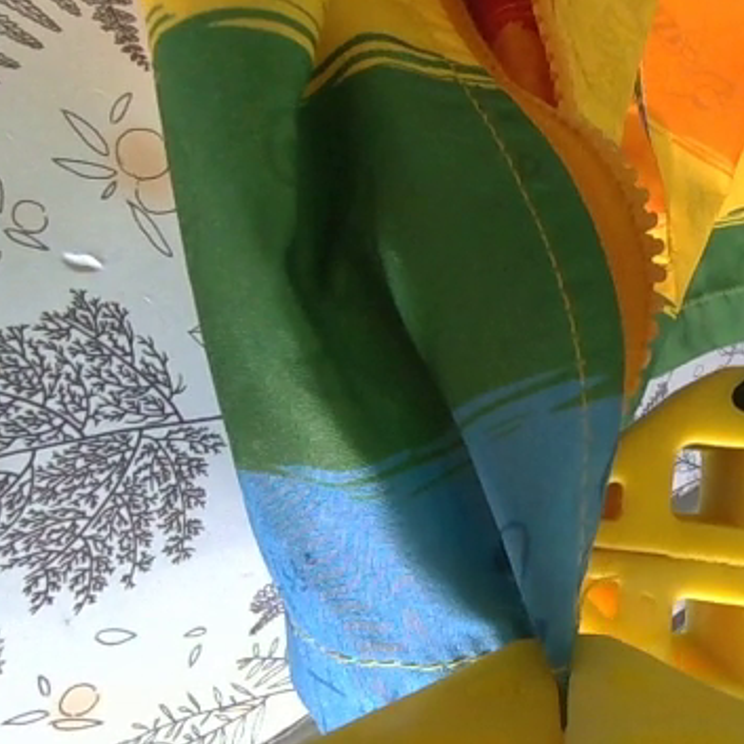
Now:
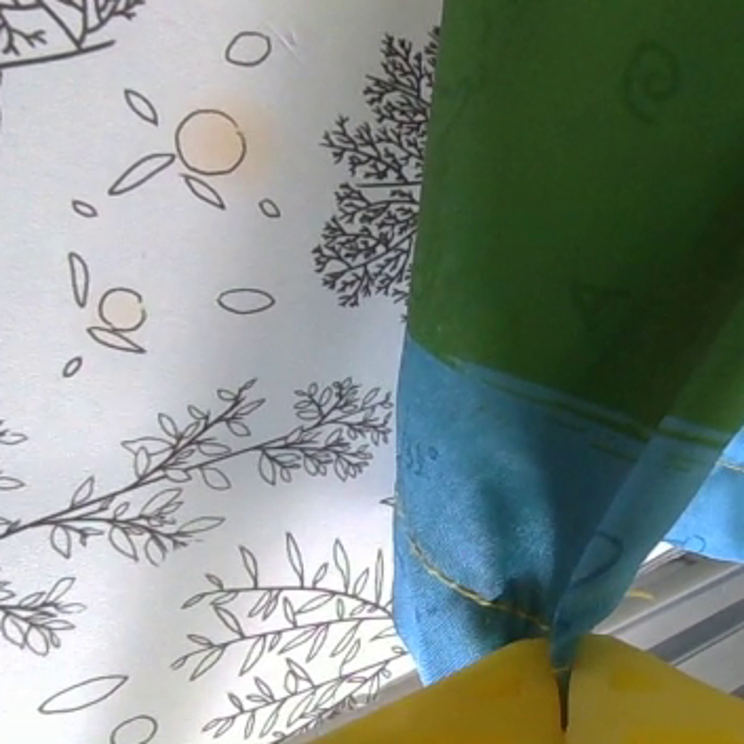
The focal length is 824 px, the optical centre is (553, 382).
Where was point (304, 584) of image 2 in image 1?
out of view
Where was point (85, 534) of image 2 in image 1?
out of view
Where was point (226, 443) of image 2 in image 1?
out of view
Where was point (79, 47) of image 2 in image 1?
out of view
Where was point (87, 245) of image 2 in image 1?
out of view
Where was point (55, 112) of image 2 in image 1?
out of view
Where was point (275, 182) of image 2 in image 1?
out of view
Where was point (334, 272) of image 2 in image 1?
out of view
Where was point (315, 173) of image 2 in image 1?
out of view
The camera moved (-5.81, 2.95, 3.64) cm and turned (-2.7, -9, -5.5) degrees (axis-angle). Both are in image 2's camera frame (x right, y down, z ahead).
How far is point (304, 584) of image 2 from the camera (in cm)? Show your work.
In image 1: out of view, so can't triangulate
Depth ≈ 13.8 cm
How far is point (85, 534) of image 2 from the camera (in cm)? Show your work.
In image 1: out of view, so can't triangulate
Depth ≈ 11.5 cm
